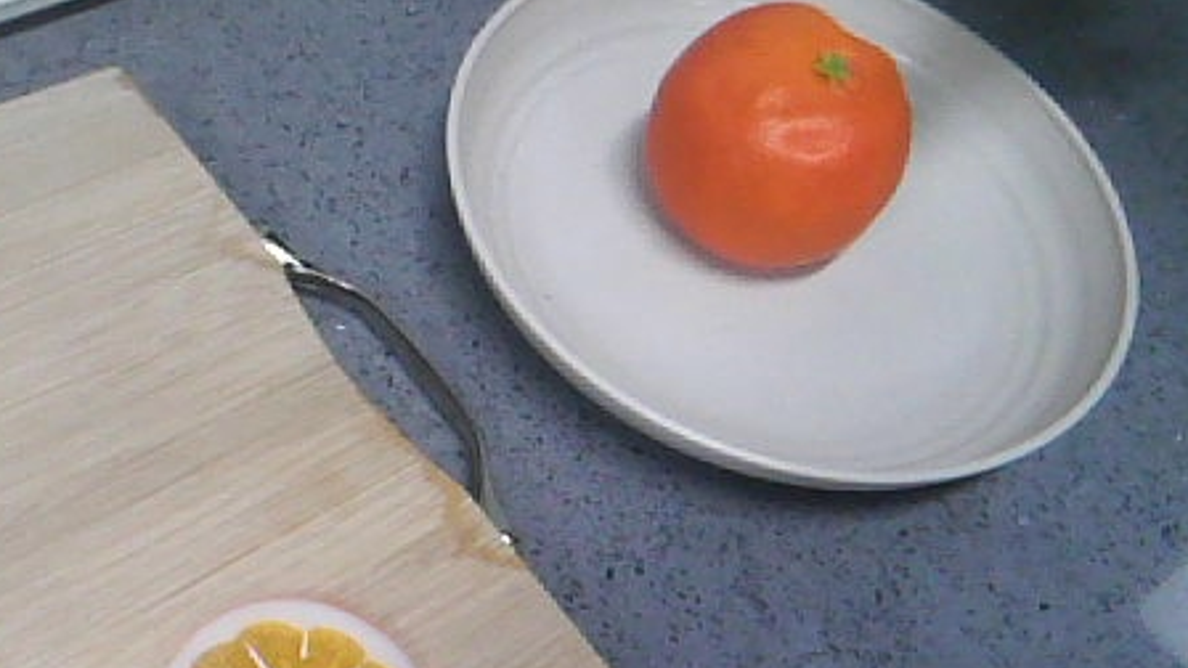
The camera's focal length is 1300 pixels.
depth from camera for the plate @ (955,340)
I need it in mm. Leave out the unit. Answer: 382
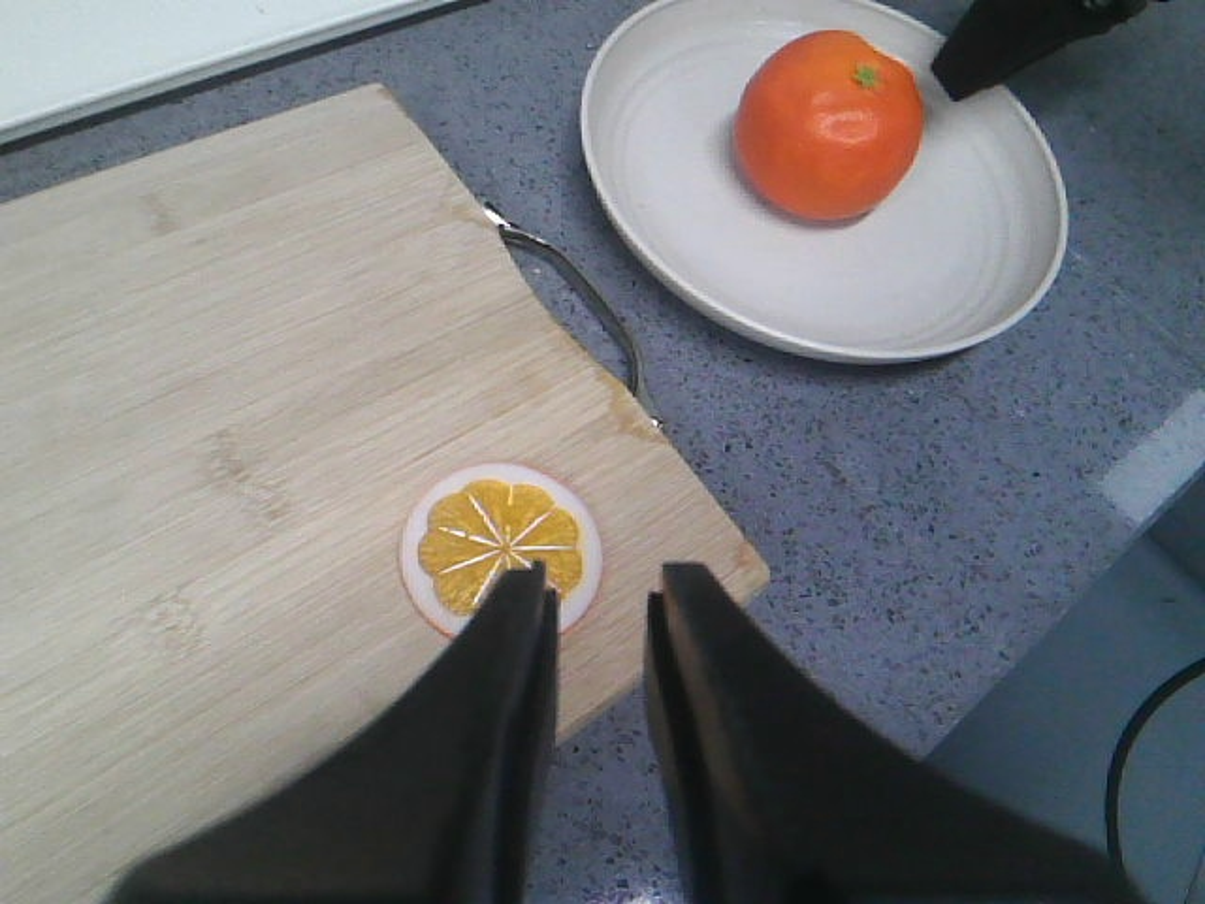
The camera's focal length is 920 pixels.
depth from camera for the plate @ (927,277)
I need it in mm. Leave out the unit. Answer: 379
